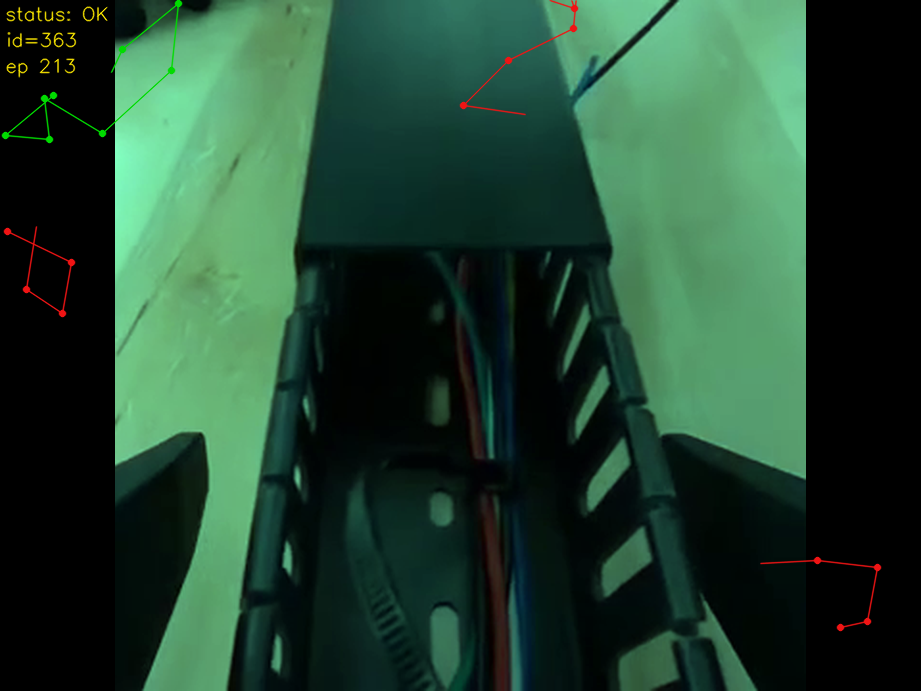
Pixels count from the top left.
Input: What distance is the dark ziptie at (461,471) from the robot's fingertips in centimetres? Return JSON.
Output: {"answer_cm": 1.6}
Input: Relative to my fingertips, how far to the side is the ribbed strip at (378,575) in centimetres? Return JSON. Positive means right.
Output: {"right_cm": -1.0}
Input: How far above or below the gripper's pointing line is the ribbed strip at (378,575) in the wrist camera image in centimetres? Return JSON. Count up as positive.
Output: {"up_cm": -2.2}
